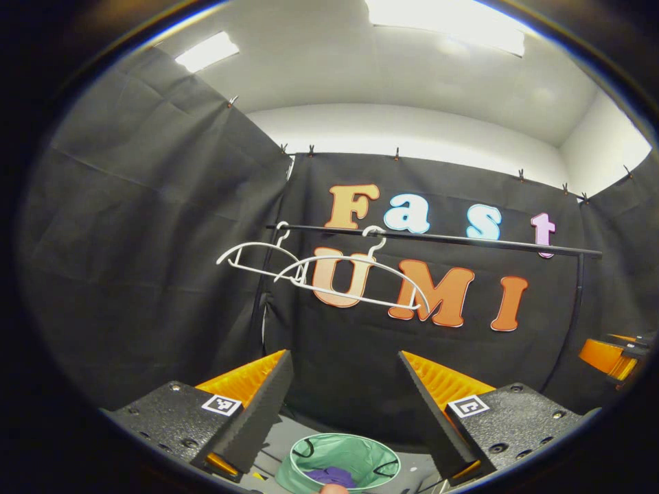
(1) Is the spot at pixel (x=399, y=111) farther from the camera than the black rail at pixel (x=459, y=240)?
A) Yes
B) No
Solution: A) Yes
